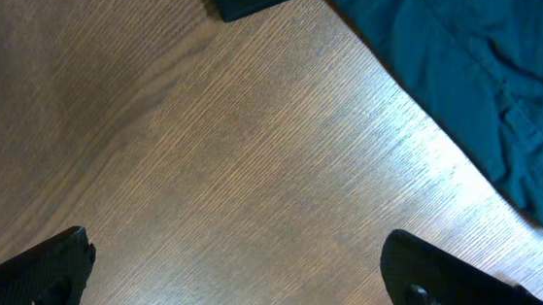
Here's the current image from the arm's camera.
To center the dark navy garment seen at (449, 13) on the tool axis, the gripper moves 14 centimetres to the right and 5 centimetres up.
